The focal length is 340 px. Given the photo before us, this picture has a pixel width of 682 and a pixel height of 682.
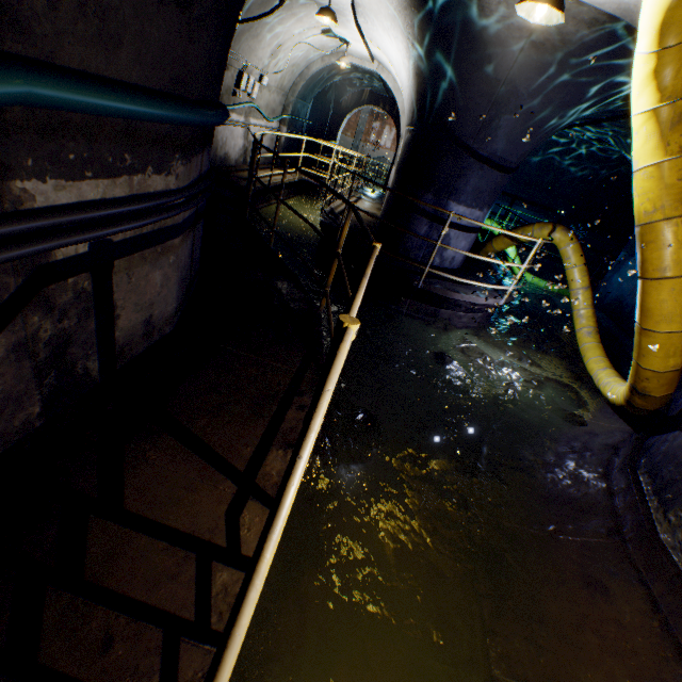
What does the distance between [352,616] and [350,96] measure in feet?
67.0

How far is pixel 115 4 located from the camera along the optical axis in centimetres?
138

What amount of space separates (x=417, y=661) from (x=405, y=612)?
0.28 m

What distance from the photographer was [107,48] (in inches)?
56.4

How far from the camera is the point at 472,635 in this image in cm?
256

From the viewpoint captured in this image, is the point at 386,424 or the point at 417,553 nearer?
the point at 417,553

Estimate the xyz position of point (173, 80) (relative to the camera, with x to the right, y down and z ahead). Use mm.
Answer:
(-913, -1417, 1854)

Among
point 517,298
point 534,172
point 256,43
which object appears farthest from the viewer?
point 534,172

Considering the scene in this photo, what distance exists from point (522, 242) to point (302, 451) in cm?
881

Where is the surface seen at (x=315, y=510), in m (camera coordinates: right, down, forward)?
(-0.22, 1.50, 3.01)

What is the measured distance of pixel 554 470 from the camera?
403 centimetres

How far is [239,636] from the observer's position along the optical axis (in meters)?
0.78

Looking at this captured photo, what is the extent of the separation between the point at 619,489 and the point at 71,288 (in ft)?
16.7

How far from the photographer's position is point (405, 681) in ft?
7.29

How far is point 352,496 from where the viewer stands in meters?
3.24

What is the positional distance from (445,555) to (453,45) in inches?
266

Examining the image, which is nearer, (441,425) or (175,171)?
(175,171)

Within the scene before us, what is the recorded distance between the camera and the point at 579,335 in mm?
7266

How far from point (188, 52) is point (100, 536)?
2570 millimetres

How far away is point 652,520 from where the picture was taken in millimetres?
3131

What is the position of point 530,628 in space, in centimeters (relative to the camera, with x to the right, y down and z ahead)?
(143, 218, 259)

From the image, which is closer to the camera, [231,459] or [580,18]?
[231,459]

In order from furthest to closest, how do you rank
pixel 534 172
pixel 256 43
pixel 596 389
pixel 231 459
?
pixel 534 172 → pixel 256 43 → pixel 596 389 → pixel 231 459
